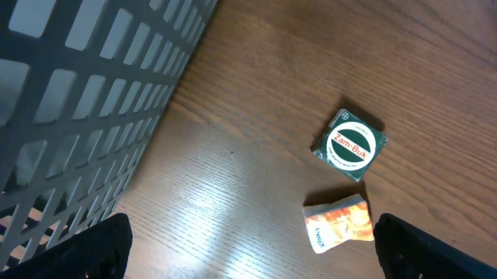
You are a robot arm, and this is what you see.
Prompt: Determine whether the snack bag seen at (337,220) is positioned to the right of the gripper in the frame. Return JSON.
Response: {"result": true}

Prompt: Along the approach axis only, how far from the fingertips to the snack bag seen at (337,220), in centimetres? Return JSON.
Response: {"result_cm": 14.8}

